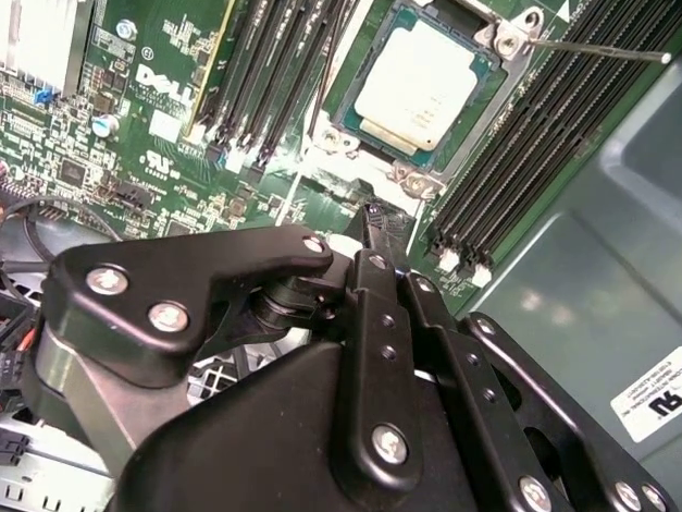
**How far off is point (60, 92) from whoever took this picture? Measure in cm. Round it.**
19

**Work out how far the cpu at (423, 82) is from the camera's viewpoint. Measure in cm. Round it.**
18

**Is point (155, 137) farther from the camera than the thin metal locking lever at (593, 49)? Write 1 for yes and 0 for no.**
1

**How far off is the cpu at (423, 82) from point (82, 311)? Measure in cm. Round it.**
16

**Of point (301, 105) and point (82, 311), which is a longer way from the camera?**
point (301, 105)

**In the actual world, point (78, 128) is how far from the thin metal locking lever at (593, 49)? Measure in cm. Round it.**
22

